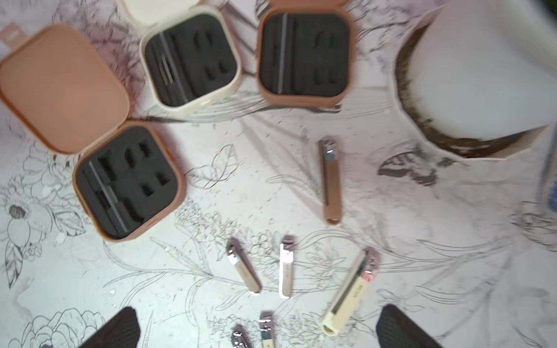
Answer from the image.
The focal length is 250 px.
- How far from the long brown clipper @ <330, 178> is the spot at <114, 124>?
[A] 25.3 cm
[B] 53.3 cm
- [A] 25.3 cm
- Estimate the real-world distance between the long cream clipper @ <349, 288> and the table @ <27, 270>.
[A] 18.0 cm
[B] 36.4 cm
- [B] 36.4 cm
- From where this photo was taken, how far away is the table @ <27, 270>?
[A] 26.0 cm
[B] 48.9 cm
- [A] 26.0 cm
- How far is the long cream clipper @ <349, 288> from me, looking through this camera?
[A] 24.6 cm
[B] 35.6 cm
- [A] 24.6 cm
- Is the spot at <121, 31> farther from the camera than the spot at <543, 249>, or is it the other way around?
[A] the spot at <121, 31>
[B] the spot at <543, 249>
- [A] the spot at <121, 31>
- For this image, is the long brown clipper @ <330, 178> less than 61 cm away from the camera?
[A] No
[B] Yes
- [B] Yes
